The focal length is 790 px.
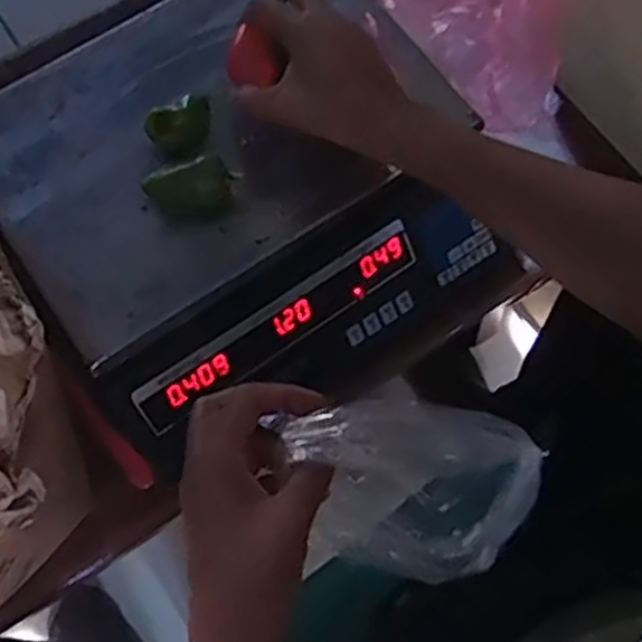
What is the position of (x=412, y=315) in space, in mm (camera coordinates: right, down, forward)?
(73, -4, 638)

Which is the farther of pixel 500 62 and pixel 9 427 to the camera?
pixel 500 62

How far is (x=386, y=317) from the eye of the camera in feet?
2.040

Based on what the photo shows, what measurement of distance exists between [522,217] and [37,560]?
352 millimetres

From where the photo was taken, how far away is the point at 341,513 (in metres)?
0.426

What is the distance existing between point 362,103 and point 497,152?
0.088 metres

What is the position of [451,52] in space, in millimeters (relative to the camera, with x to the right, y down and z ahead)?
(105, -218, 640)

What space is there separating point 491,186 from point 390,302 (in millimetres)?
178

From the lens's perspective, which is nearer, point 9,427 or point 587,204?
point 9,427

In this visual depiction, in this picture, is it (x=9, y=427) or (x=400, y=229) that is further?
(x=400, y=229)

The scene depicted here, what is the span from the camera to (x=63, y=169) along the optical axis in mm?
563

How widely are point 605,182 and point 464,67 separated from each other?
0.254 m

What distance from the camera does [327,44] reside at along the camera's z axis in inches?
20.01

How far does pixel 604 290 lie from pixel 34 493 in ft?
1.039

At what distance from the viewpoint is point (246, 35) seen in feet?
1.720

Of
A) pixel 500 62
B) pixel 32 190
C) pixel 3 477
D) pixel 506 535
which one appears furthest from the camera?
pixel 500 62

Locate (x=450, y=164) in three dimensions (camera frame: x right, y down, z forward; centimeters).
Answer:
(7.7, -9.4, 47.5)

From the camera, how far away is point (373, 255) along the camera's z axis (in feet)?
1.968

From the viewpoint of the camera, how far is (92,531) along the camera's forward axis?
0.585m

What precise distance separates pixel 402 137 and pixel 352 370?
215mm

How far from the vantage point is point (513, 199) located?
0.452 metres

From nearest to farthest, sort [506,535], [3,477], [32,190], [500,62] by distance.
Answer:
[3,477]
[506,535]
[32,190]
[500,62]

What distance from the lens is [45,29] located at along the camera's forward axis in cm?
114.8
